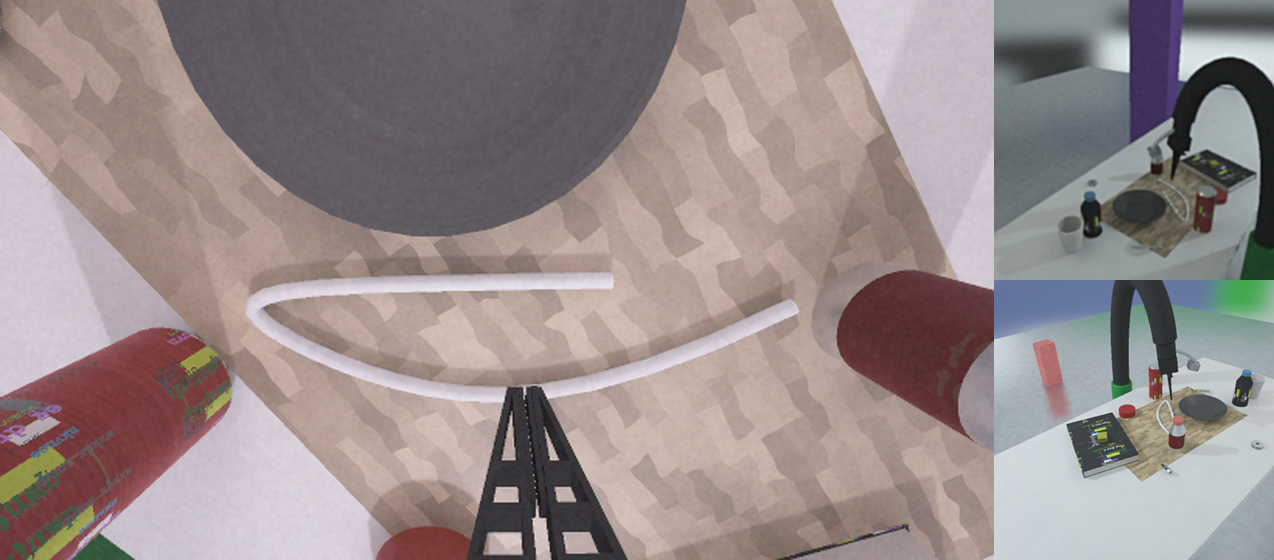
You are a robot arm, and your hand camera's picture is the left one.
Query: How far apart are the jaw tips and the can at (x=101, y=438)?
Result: 0.133 m
